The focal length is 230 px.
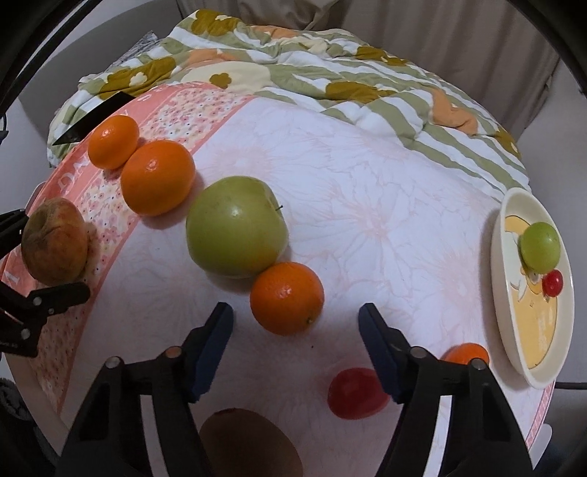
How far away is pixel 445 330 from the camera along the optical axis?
0.399ft

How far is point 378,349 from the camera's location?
0.080 metres

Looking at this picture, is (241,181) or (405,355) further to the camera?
(241,181)

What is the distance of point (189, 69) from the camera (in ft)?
1.602

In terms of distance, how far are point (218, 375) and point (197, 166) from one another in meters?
0.154

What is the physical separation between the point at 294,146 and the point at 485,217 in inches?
7.57

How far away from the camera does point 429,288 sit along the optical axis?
13.2 centimetres

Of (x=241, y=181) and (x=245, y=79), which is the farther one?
(x=245, y=79)

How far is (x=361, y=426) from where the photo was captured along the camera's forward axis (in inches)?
3.93

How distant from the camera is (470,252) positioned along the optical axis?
0.143 m

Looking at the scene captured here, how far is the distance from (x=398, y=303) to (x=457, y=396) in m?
0.081

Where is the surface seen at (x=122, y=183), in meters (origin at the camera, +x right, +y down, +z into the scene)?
(-0.118, -0.046, 0.116)

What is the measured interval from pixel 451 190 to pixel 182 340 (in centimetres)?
24.3

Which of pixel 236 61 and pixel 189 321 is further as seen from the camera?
pixel 236 61

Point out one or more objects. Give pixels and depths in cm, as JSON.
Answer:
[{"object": "orange", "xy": [287, 298], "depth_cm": 9.6}]

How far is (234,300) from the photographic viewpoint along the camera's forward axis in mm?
126

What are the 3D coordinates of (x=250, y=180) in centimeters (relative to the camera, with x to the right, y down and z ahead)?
(-2.1, -3.4, 10.3)

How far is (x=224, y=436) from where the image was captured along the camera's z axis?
73 millimetres
